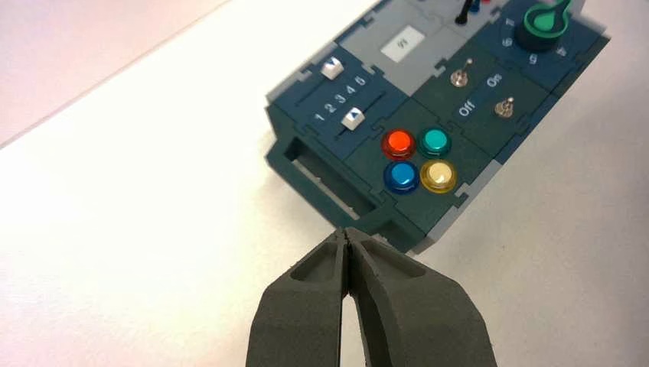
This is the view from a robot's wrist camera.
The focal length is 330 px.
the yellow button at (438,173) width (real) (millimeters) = 31
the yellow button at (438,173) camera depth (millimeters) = 299
